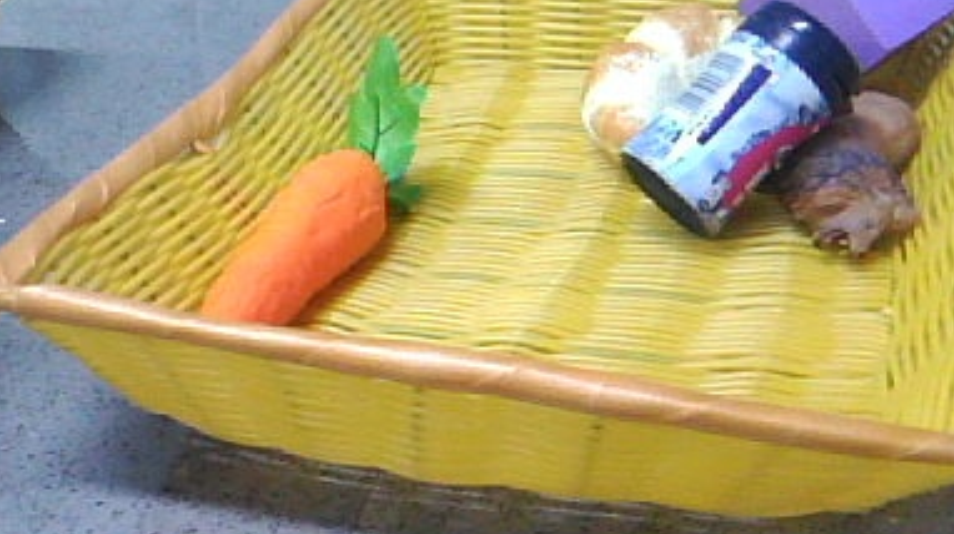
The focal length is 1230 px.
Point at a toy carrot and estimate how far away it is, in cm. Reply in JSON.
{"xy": [325, 218], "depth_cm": 44.3}
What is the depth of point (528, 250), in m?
0.480
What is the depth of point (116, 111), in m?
0.642
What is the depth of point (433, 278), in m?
0.467
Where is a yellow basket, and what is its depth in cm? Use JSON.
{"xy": [543, 338], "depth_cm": 42.6}
